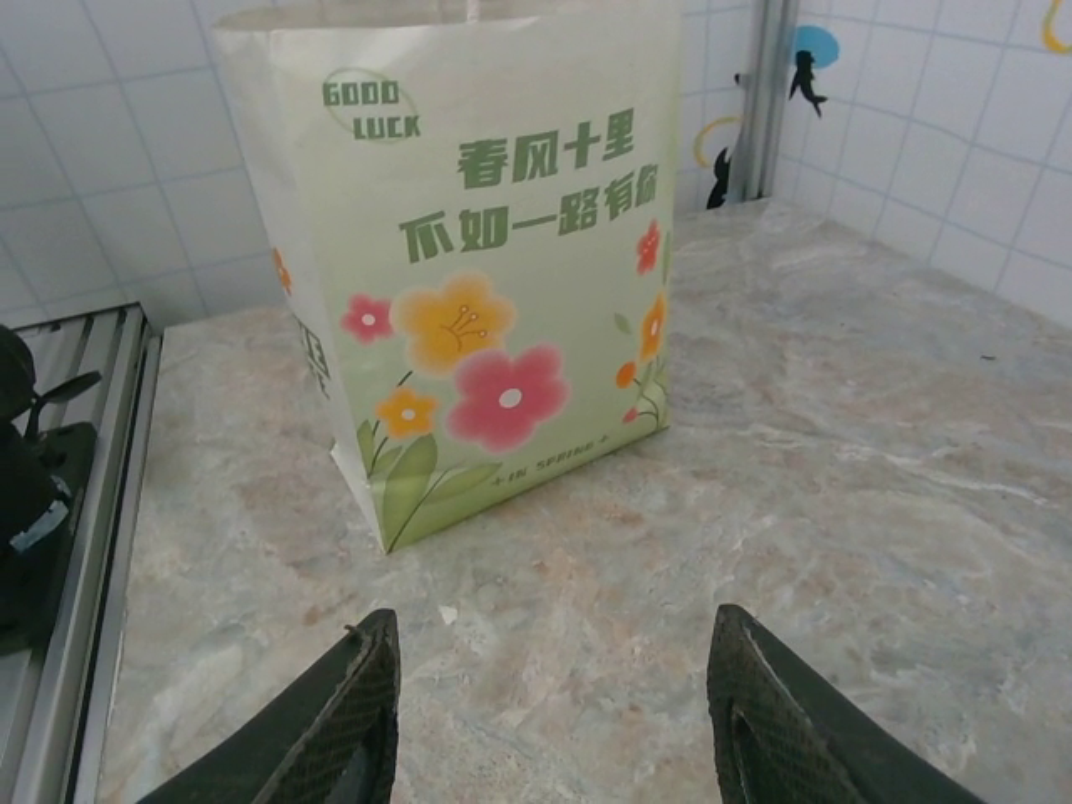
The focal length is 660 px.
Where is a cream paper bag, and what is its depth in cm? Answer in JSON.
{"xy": [463, 175], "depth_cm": 26.2}
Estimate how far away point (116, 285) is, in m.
0.641
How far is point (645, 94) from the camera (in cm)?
29.1
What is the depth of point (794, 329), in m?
0.549
